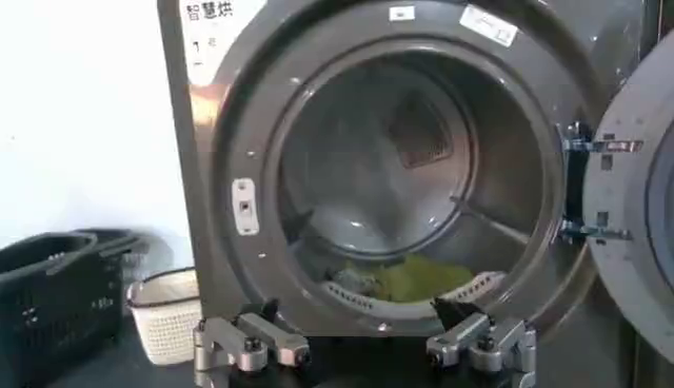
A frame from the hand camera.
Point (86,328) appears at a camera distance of 583 mm.
